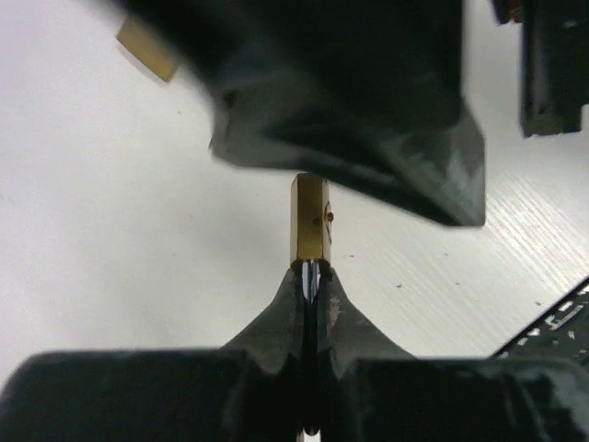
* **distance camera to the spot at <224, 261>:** 15.5 inches
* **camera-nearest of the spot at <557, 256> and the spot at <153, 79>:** the spot at <557, 256>
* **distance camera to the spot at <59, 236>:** 17.2 inches
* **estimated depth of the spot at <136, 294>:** 16.5 inches
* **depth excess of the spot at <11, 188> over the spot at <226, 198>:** 2.4 inches
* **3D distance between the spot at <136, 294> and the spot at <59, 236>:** 4.2 inches
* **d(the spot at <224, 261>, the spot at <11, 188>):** 10.1 inches
